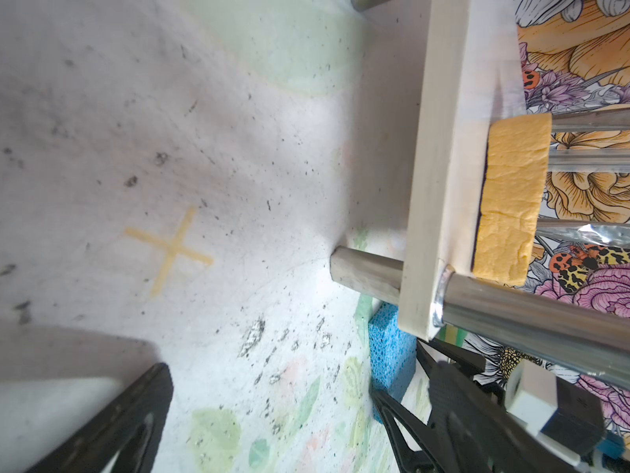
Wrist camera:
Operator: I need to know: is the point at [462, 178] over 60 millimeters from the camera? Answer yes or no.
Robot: Yes.
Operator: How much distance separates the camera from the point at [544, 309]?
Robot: 116 millimeters.
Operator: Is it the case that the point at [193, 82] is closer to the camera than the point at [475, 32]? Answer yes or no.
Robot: Yes.
